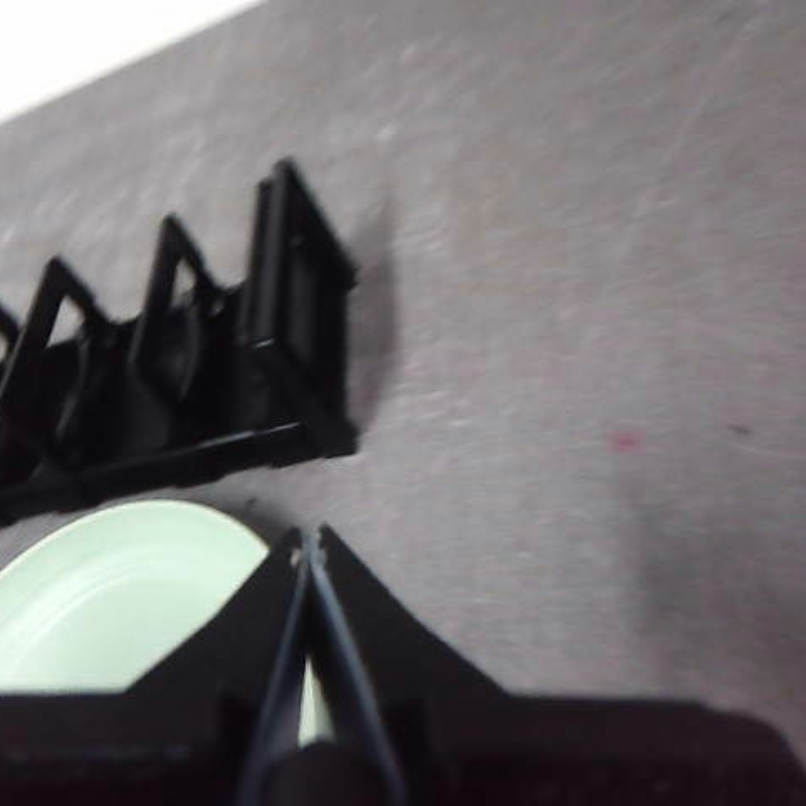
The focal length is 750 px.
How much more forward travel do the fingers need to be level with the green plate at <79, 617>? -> 0.183 meters
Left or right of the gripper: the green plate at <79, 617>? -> Left
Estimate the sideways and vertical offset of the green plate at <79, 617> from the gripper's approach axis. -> 0.106 meters to the left, 0.145 meters down
